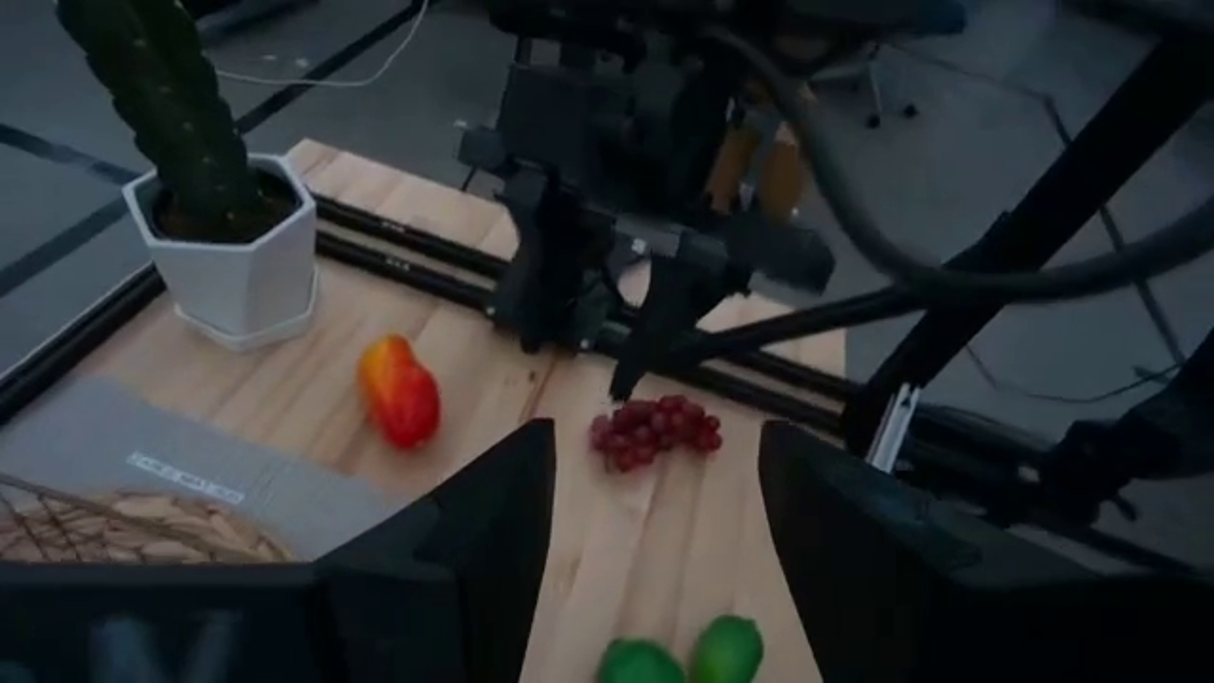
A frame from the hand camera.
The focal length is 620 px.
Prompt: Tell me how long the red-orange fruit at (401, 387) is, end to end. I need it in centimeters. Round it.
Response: approx. 11 cm

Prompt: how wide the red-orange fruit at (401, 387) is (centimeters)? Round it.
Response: approx. 7 cm

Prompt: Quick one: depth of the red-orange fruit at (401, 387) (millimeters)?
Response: approx. 544 mm

